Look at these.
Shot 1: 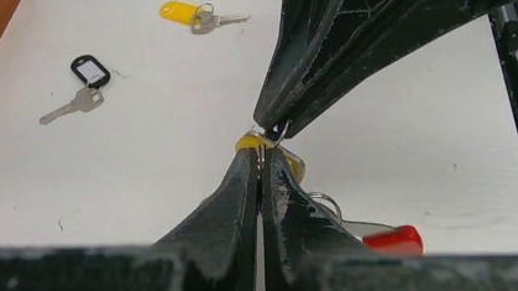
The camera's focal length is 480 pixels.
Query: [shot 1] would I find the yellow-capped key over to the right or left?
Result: left
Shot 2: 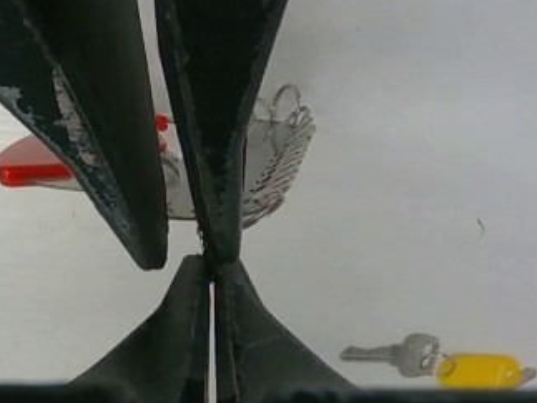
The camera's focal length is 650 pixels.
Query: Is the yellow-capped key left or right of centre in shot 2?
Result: right
